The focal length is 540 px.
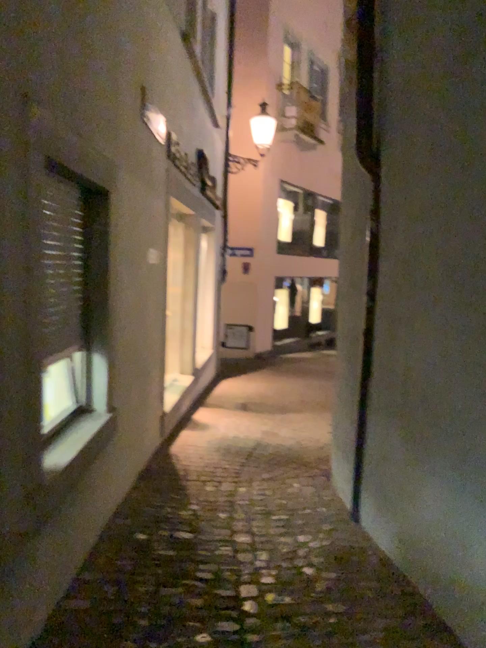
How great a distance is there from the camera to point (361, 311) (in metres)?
3.06

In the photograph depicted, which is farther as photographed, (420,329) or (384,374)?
(384,374)

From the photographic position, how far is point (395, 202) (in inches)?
102

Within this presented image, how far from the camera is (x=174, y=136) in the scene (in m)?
4.91

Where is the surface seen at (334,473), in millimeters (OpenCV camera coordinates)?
(557, 947, 3271)

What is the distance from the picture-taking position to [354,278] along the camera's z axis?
3176 millimetres

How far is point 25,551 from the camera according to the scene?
1870 mm

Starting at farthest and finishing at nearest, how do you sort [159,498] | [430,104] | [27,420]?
[159,498]
[430,104]
[27,420]

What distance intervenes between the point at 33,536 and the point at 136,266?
2.10 metres

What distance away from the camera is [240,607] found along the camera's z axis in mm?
2242

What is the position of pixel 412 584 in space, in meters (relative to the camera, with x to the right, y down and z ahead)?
(0.75, 1.17, 2.37)

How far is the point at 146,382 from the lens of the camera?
165 inches

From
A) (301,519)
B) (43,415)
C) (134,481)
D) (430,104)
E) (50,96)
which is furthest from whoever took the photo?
(134,481)

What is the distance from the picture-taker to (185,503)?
11.0 ft

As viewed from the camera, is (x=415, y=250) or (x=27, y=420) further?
(x=415, y=250)

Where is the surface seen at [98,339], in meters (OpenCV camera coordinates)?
(-0.77, 0.12, 2.92)

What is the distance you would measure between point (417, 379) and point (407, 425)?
236 millimetres

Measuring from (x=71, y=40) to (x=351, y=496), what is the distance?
2.71 metres

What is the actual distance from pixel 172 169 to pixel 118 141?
1918mm

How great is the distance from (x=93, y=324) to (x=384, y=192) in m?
1.65

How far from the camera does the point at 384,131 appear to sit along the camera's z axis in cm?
269

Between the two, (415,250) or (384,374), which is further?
(384,374)

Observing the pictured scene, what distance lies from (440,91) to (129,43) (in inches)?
79.5
